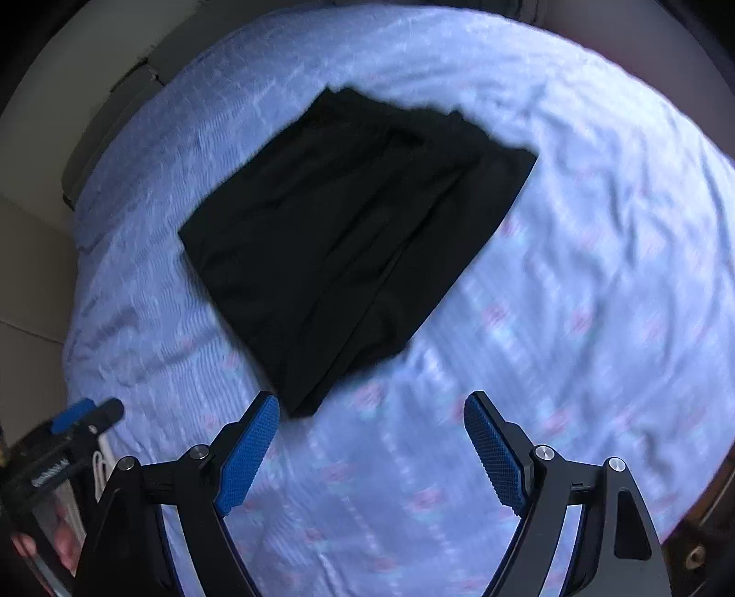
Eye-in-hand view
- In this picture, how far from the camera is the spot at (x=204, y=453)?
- 6.7 cm
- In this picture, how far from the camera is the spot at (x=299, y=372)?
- 19.8 cm
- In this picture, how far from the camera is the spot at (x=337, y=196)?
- 22.9 cm
